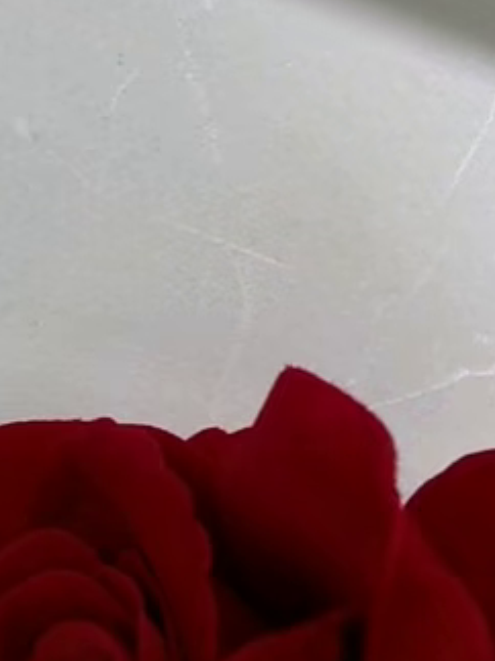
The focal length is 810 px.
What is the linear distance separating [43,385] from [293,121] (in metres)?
0.044

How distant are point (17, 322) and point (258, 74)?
4.1 centimetres

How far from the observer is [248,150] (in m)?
0.100

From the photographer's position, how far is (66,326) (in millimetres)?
96

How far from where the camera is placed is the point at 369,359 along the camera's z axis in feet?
0.340

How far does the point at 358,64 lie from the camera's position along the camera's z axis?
0.103 m

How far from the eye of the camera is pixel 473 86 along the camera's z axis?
0.347 ft

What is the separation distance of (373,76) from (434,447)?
4.7 cm

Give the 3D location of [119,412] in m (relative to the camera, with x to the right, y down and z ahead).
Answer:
(-0.016, 0.010, 0.098)

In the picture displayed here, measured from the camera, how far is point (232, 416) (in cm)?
10.0

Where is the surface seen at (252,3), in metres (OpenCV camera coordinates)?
(0.001, -0.038, 0.100)

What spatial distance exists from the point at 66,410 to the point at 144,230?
0.077ft

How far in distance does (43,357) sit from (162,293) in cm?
1.6

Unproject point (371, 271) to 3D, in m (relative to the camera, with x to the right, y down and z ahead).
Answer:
(0.016, -0.007, 0.104)

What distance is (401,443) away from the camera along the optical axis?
104mm

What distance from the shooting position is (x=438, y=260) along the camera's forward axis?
4.14 inches

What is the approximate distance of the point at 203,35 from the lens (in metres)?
0.099
